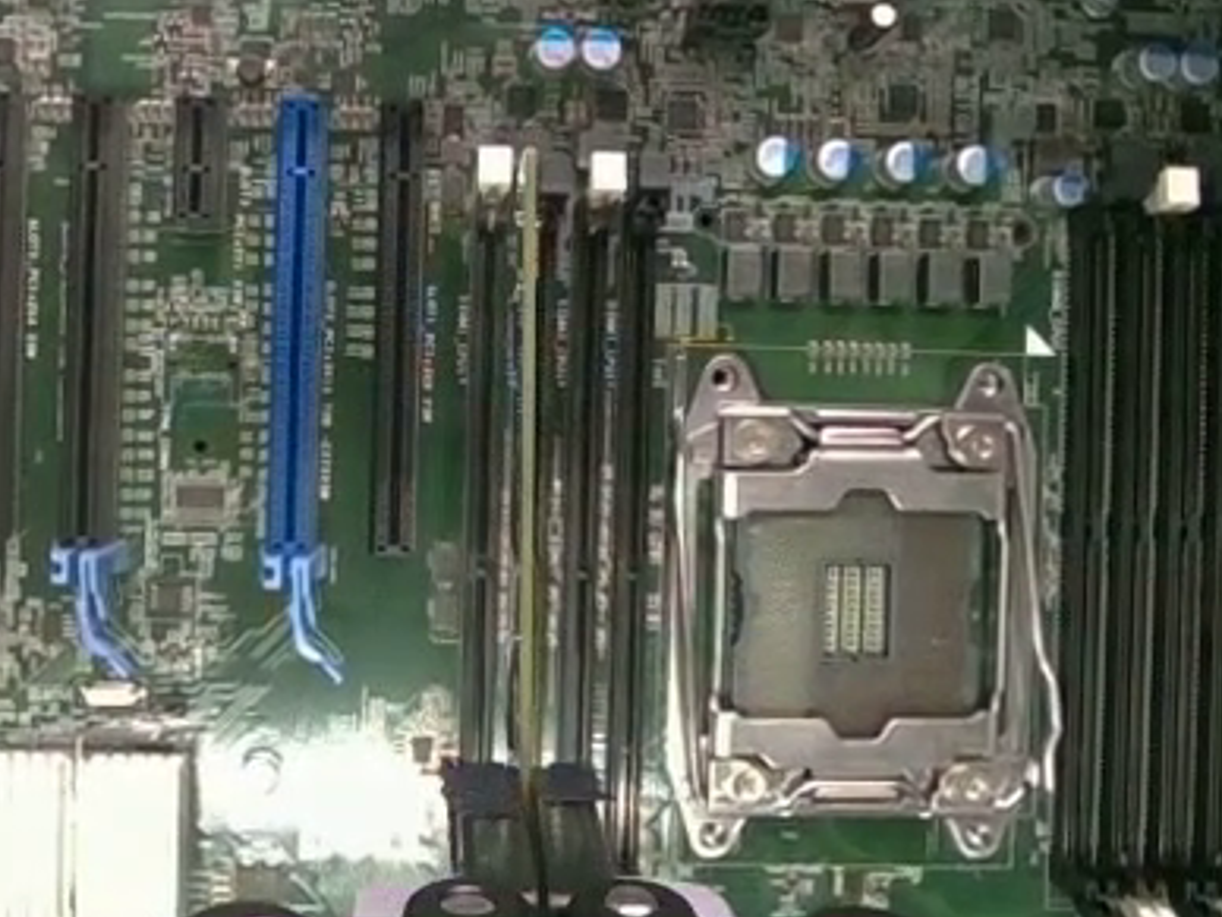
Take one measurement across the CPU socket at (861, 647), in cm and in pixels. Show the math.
Actual size ~ 8.4 cm
Edges: (861, 408), (861, 814)
Apparent size = 814 - 408 = 406 px
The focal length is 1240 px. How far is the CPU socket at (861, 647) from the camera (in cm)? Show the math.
Distance from the camera = focal length * actual size / apparent size = 1240 * 8.4 / 406 = 25.7 cm
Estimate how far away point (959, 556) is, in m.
0.26
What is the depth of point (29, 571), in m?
0.26
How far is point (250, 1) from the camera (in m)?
0.26
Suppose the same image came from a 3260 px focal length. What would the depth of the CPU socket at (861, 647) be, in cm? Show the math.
Distance from the camera = focal length * actual size / apparent size = 3260 * 8.4 / 406 = 67.4 cm
